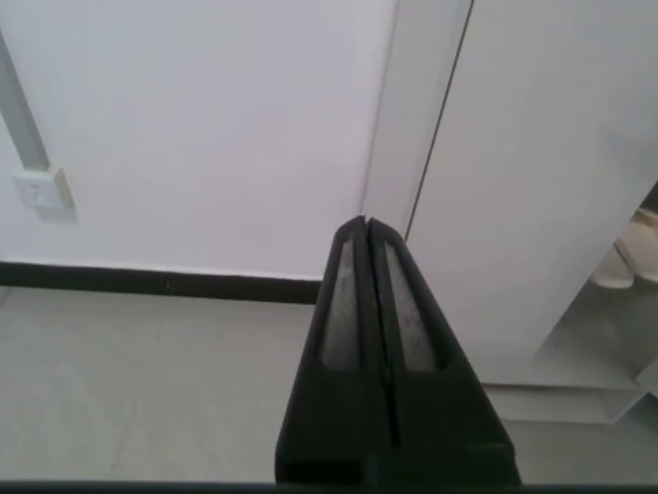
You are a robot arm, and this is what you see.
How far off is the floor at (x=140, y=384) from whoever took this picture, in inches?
approximately 34.8 in

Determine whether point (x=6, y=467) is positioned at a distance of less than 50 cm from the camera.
no

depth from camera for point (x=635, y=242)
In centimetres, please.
approximately 77.9 cm

